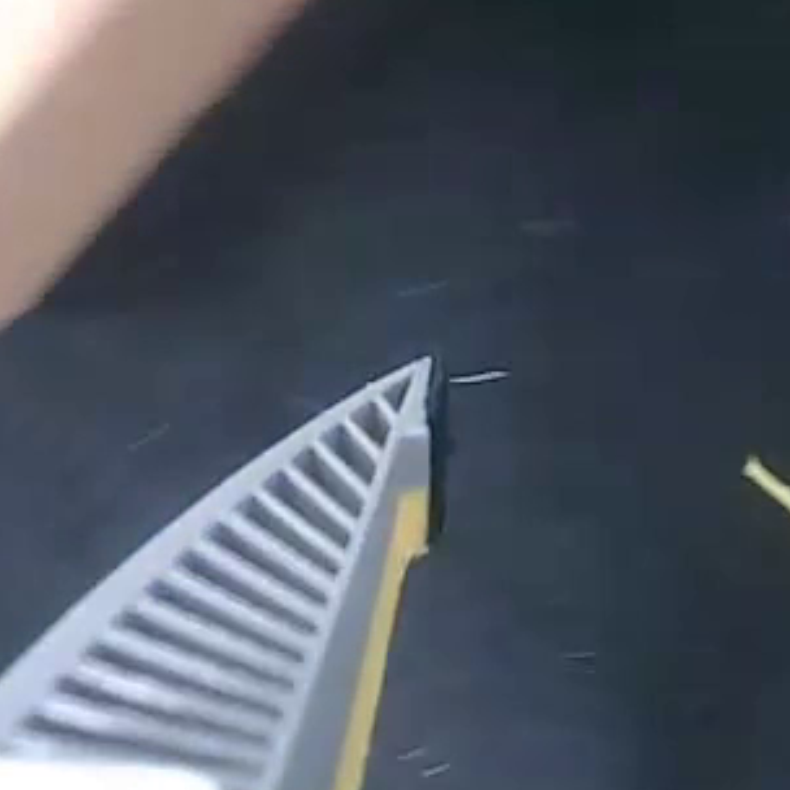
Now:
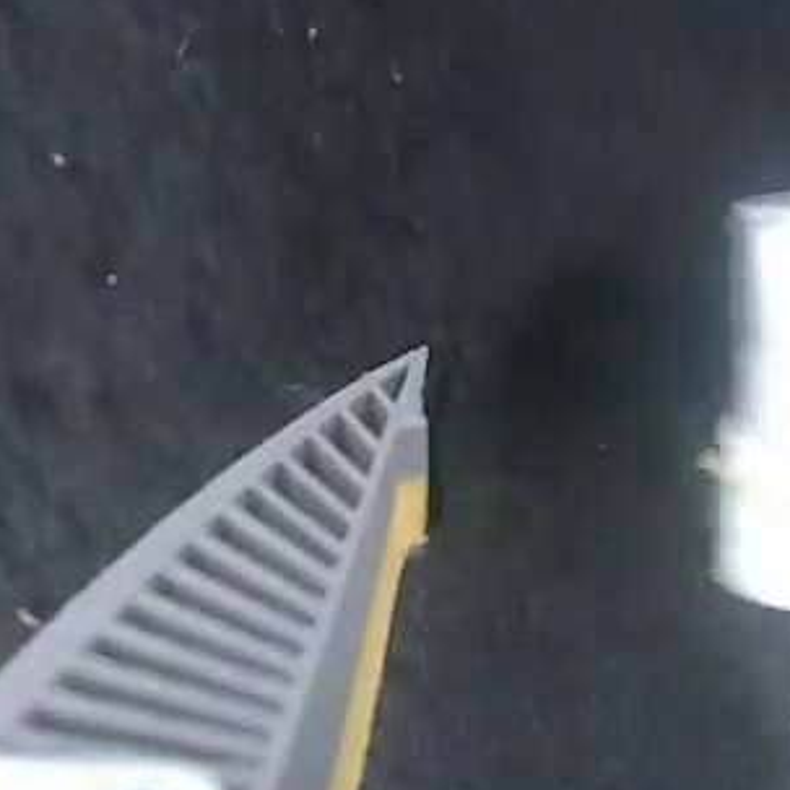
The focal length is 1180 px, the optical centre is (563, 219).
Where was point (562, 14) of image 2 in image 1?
out of view
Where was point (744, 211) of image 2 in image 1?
out of view
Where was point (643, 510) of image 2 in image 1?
out of view
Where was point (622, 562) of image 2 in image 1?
out of view
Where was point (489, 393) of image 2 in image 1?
out of view
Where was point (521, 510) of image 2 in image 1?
out of view
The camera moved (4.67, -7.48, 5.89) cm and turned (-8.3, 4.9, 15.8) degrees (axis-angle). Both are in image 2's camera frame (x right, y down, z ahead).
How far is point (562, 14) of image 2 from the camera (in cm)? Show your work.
Match in image 1: out of view, so can't triangulate
Depth ≈ 13.8 cm
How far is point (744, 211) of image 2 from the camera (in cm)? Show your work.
Match in image 1: out of view, so can't triangulate
Depth ≈ 13.5 cm
